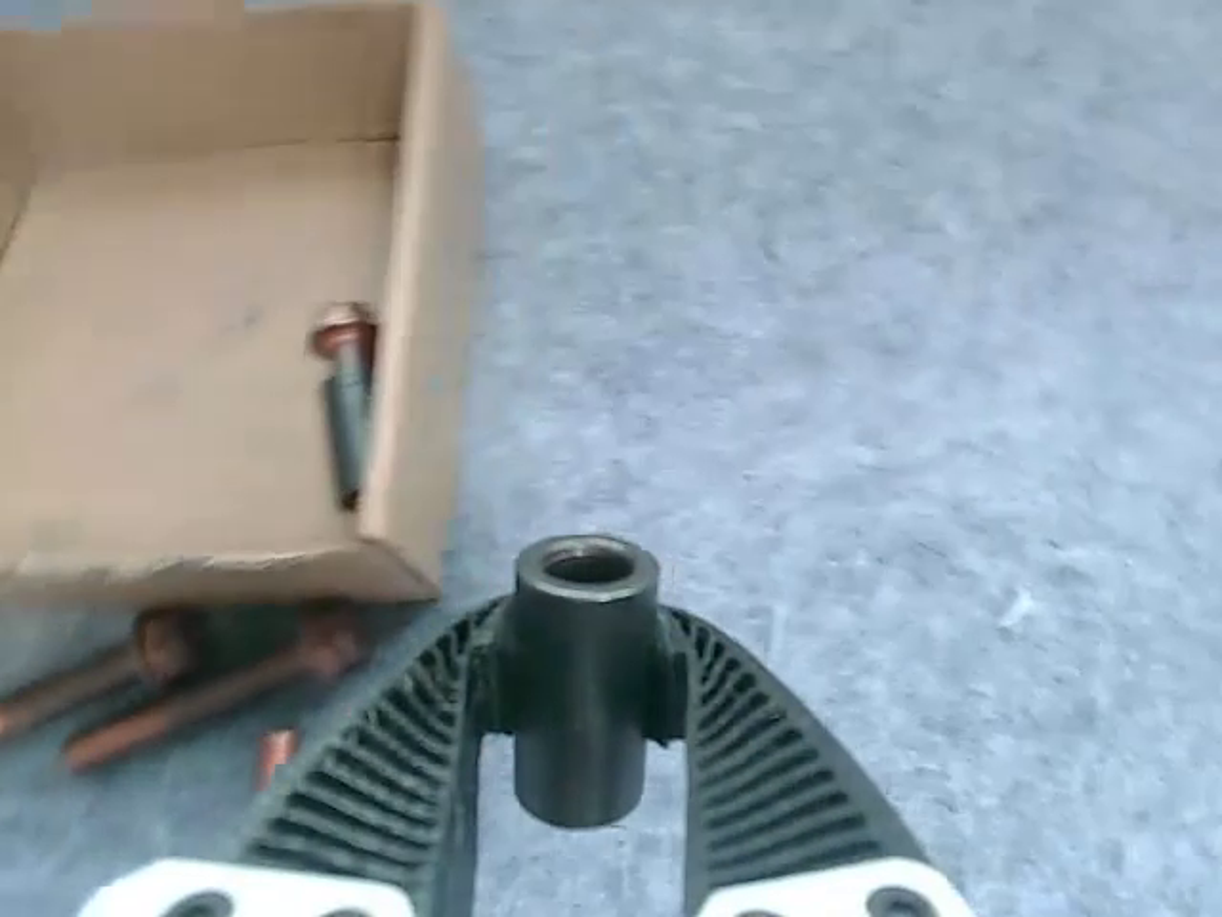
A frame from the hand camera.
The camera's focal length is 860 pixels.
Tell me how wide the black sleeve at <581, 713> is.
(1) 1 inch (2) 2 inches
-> 1
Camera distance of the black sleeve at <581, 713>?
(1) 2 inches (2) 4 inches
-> 2
